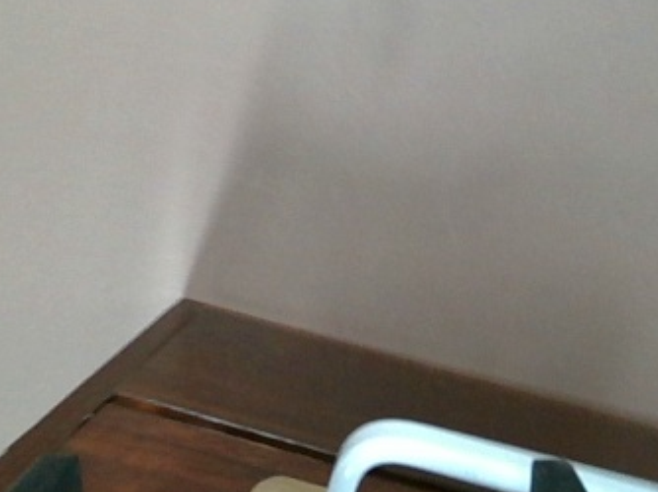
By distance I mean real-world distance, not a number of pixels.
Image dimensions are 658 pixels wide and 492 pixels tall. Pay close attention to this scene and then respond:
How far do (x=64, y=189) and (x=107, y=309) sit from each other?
0.206 ft

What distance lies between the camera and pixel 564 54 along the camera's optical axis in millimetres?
328

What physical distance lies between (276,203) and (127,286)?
3.42 inches

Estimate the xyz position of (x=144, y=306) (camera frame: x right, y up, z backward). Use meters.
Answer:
(-0.091, -0.029, -0.381)

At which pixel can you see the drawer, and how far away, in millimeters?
(308, 487), 233 millimeters

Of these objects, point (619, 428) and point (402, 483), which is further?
point (619, 428)

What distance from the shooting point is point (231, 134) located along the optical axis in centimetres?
35.7

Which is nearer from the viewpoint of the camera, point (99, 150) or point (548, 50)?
point (548, 50)

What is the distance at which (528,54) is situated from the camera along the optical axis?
330 millimetres

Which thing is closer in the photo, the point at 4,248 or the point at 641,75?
the point at 641,75

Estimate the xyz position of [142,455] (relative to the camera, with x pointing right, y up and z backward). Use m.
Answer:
(-0.056, -0.063, -0.236)

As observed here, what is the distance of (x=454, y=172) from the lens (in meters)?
0.35

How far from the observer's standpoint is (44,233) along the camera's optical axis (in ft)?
1.25

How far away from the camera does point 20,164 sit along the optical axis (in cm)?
37.4

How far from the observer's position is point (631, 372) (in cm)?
35.5

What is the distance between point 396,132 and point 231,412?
147 mm

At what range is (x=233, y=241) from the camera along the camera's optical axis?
36.8cm

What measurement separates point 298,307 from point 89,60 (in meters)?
0.15
